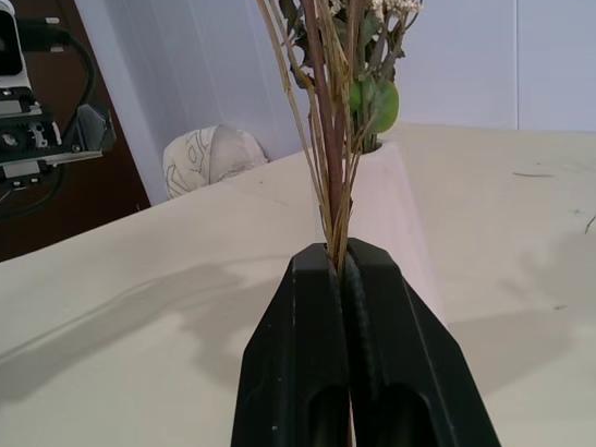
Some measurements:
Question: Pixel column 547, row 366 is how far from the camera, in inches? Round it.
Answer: 10 in, roughly.

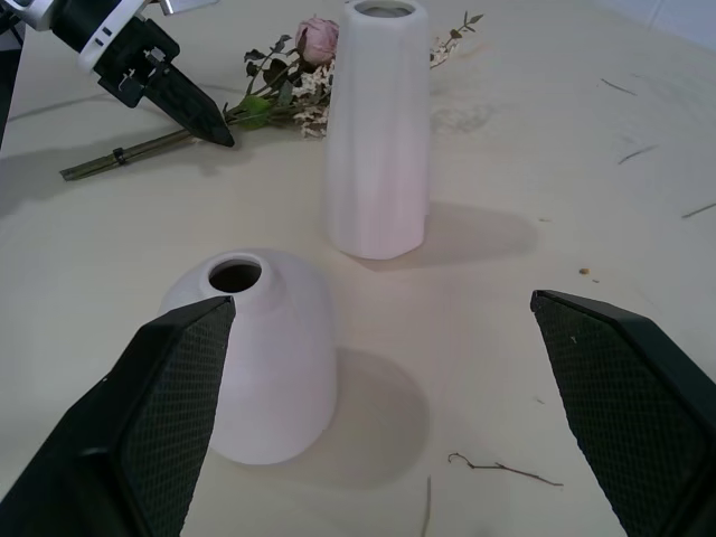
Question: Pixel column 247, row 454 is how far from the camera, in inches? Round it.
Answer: 8 in, roughly.

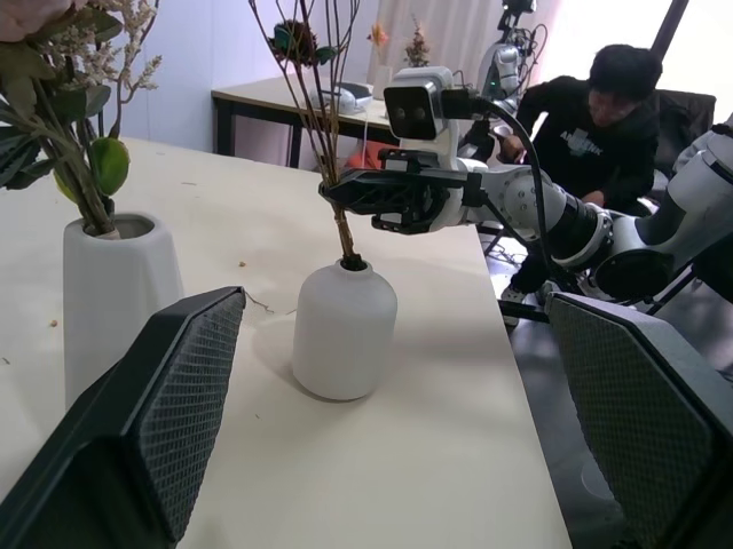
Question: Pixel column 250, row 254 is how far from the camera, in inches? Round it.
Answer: 20 in, roughly.

